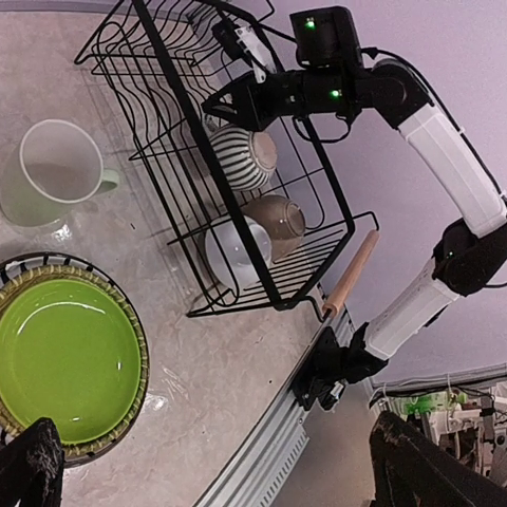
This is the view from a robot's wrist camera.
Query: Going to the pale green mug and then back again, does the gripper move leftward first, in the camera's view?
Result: yes
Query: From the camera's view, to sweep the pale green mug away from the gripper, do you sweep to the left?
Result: yes
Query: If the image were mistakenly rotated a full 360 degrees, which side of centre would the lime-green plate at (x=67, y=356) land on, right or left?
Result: left
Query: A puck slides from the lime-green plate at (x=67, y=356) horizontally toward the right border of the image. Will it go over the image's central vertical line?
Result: yes
